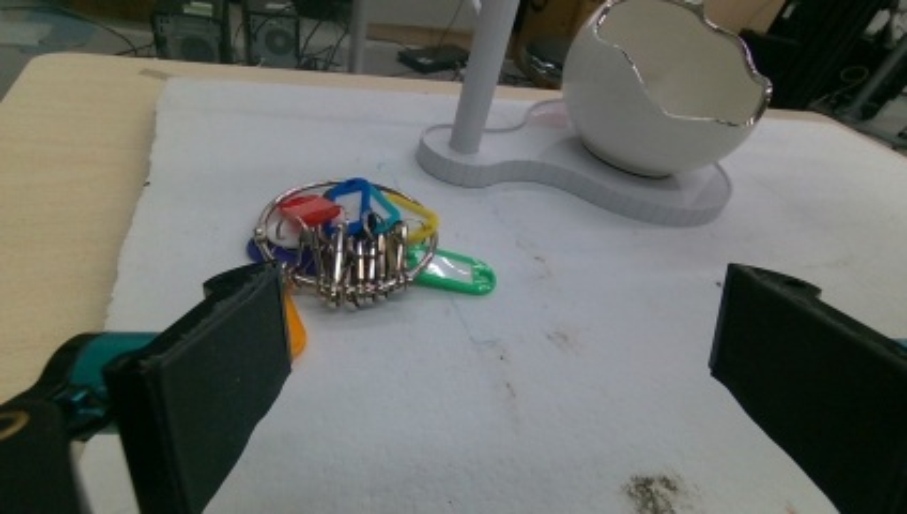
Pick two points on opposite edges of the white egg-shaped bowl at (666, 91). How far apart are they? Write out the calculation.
Physical size ≈ 13.2 cm
Opposite edges: (595, 155), (715, 27)
Size in pixels = √((715 − 595)² + (155 − 27)²) = 175 px
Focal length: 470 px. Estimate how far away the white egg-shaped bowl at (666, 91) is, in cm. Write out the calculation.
Depth = focal length × physical size ÷ size in pixels = 470 × 13.2 ÷ 175 = 35.5 cm
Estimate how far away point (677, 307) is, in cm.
25.6
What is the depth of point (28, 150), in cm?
26.4
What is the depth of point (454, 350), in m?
0.200
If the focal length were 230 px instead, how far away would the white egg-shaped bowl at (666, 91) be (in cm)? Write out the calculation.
Depth = focal length × physical size ÷ size in pixels = 230 × 13.2 ÷ 175 = 17.3 cm
